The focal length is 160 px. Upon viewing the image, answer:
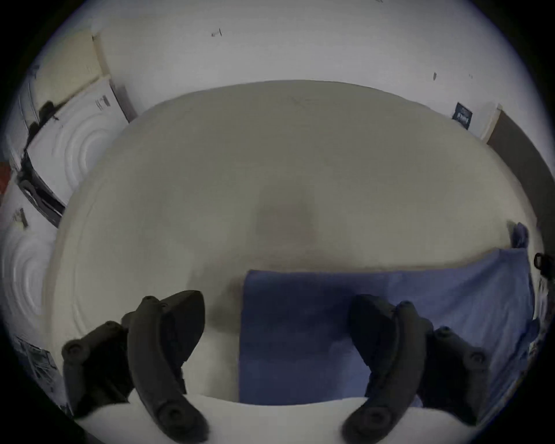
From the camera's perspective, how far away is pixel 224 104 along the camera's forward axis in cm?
35.1

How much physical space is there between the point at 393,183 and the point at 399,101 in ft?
1.82

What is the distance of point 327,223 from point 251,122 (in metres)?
0.24

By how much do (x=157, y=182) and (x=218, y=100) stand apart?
1.176 ft

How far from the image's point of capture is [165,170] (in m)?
0.22

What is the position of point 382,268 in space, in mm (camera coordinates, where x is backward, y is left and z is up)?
(-119, -90, -40)

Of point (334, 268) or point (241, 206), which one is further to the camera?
point (241, 206)

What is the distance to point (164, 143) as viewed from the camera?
0.27 m

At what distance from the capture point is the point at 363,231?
13.9cm

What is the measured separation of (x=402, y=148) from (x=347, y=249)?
225mm

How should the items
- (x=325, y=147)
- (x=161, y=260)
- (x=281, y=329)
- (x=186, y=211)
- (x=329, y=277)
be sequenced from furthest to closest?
1. (x=325, y=147)
2. (x=186, y=211)
3. (x=161, y=260)
4. (x=329, y=277)
5. (x=281, y=329)

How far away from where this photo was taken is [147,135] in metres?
0.33

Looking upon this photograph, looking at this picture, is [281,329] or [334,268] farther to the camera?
[334,268]

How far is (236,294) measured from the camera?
121mm

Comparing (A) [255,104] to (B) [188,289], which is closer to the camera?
(B) [188,289]

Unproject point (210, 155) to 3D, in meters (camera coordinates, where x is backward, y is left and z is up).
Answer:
(-0.219, 0.101, 0.102)

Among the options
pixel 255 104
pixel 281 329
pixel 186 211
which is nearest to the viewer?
pixel 281 329

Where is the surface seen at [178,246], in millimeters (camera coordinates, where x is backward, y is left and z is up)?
(-147, 102, -24)

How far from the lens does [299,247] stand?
0.14 m

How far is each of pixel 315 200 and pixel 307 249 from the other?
5.3 centimetres

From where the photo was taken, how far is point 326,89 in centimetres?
38.9

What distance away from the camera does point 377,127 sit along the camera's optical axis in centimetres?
24.3

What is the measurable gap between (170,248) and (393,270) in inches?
8.54
